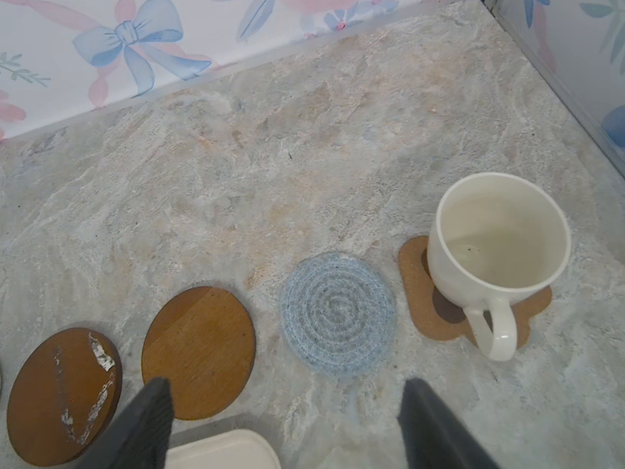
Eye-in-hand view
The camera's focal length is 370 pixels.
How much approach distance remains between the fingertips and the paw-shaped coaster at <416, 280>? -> 0.205 metres
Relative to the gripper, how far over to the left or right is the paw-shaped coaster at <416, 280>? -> 0.125 metres right
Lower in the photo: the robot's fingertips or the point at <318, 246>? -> the robot's fingertips
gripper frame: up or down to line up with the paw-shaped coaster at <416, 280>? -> down
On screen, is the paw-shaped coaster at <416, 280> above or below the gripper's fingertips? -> above
